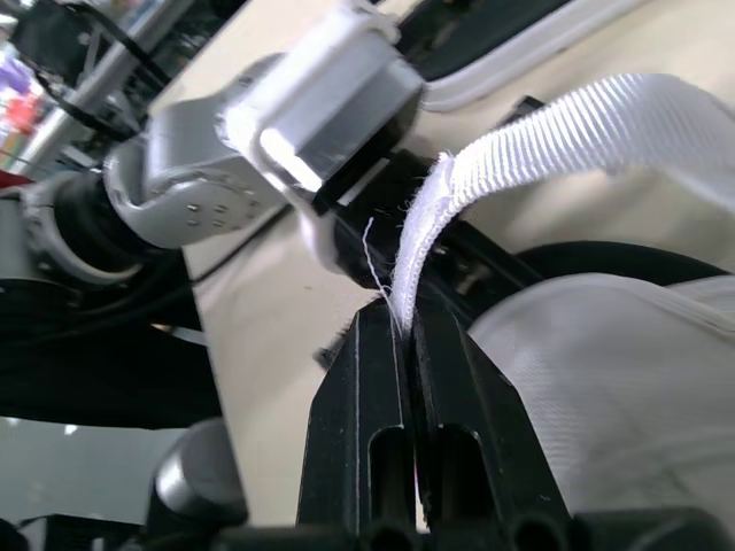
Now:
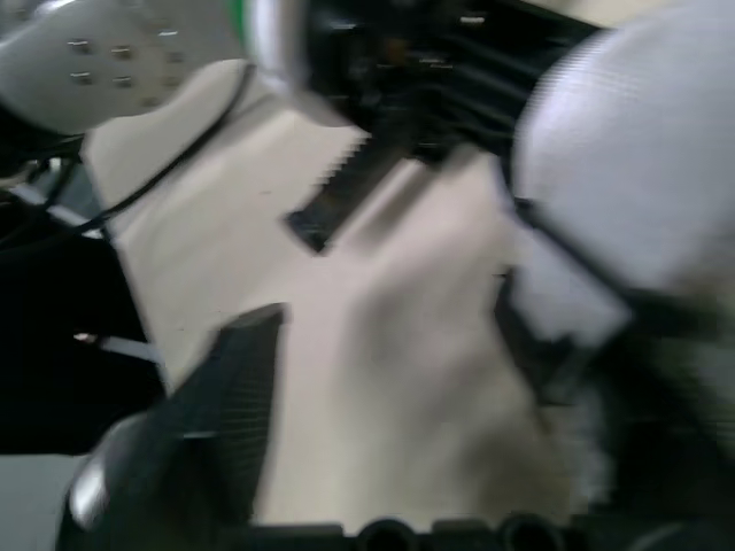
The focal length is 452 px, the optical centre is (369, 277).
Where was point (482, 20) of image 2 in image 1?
[444, 252]
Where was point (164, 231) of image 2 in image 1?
[236, 303]
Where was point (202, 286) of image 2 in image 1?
[259, 358]
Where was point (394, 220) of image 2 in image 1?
hidden
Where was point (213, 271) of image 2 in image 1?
[267, 347]
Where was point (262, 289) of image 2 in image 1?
[299, 372]
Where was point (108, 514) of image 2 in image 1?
on the gripper
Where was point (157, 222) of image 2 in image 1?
[231, 293]
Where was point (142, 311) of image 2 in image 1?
[216, 367]
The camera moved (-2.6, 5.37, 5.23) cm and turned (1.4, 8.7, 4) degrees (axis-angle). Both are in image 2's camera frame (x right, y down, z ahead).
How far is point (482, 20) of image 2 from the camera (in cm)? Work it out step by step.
Match in image 1: (444, 252)
Lens distortion: small
Without the rotation = (444, 252) rotated by (-1.4, -8.7, -4) degrees = (373, 261)
Shift in y = 261 − 20 = 241 px
Pixels from centre = 261 − 277 = -16 px
Depth = (focal length × move down − pixels from centre × move ahead) ÷ shift = (452 × 5.37 − (-16) × 5.23) ÷ 241 = (2427.24 − (-83.68)) ÷ 241 = 2510.92 ÷ 241 = 10.4 cm
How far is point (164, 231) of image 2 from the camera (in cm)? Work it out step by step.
Match in image 1: (236, 303)
Lens distortion: small
Without the rotation = (236, 303) rotated by (-1.4, -8.7, -4) degrees = (160, 328)
Shift in y = 328 − 231 = 97 px
Pixels from centre = 328 − 277 = 51 px
Depth = (focal length × move down − pixels from centre × move ahead) ÷ shift = (452 × 5.37 − 51 × 5.23) ÷ 97 = (2427.24 − 266.73) ÷ 97 = 2160.51 ÷ 97 = 22.3 cm
